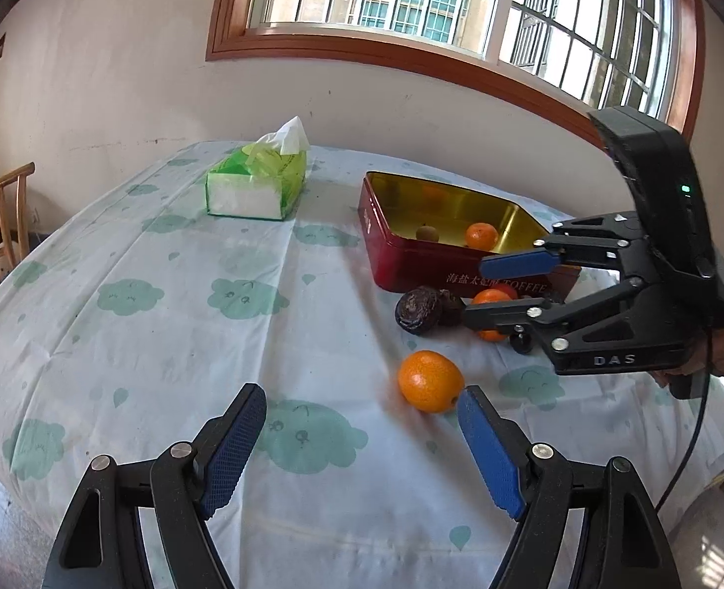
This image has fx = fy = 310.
The camera's distance to the large orange near (430, 381) comes out to 6.4 in.
Comparing pixel (358, 545) and pixel (180, 138), the more distant object is pixel (180, 138).
In this image, the depth of pixel (587, 166) is roughly 25.7 in.
The depth of pixel (559, 415) is 7.2 in.
Of pixel (450, 210) and pixel (556, 100), nearest the camera position is pixel (450, 210).
Looking through the camera, pixel (508, 367) is about 8.4 in away.
